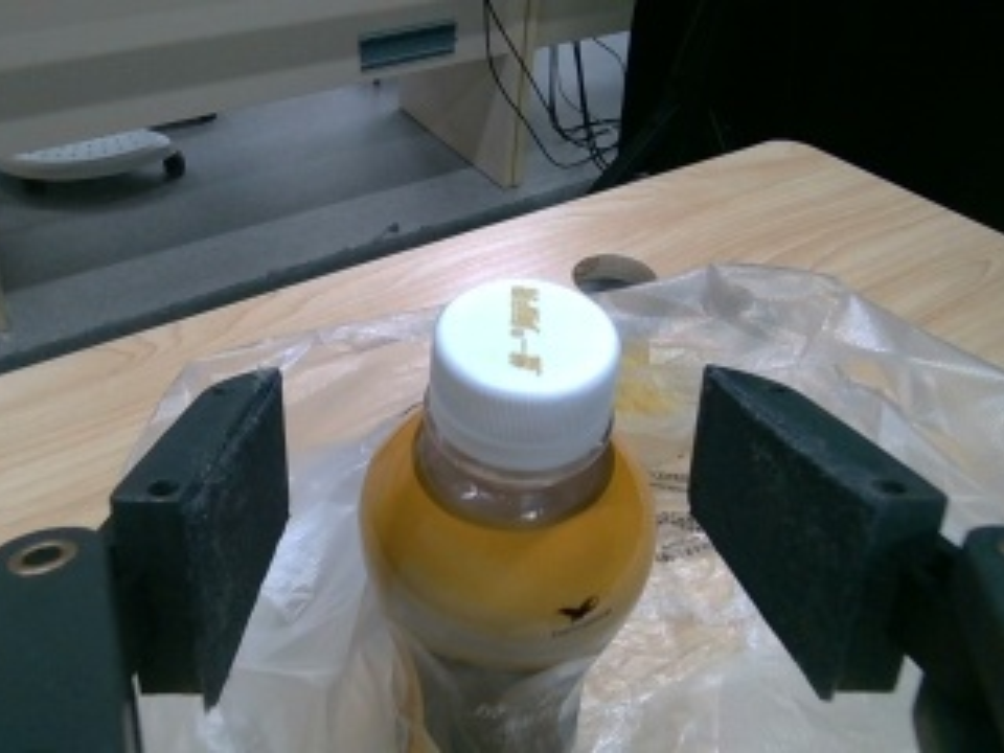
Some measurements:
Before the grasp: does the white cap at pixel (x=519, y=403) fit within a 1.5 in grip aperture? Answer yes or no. Yes
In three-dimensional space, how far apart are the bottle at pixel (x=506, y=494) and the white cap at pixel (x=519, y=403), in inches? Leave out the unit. 0.8
